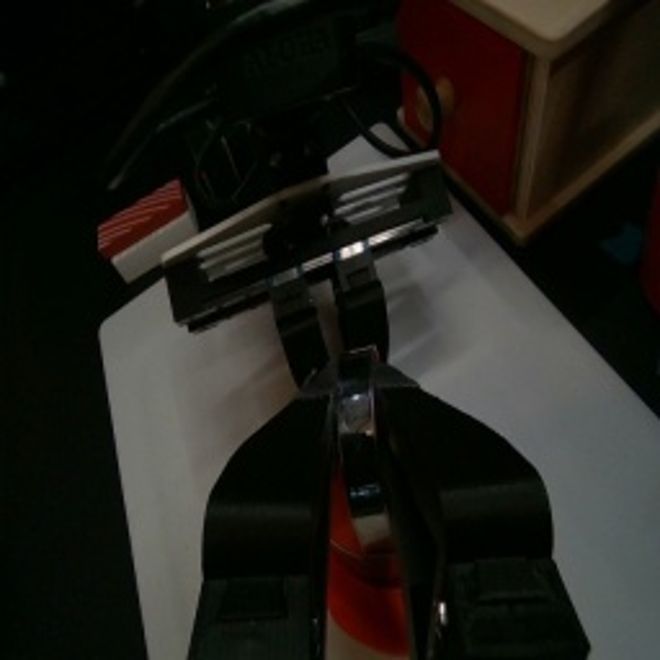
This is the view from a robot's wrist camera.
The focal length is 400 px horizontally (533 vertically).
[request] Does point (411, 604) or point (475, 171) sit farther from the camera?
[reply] Point (475, 171)
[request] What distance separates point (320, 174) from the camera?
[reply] 19.1 centimeters
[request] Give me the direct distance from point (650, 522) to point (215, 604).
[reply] 19.6 centimeters
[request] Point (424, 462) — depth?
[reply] 8.1 centimeters
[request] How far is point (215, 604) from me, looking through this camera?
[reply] 6.8 centimeters
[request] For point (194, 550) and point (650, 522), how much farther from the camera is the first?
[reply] 4.3 centimeters
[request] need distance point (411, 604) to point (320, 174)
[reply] 14.2 centimeters
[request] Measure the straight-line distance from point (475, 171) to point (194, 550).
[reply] 24.2 centimeters
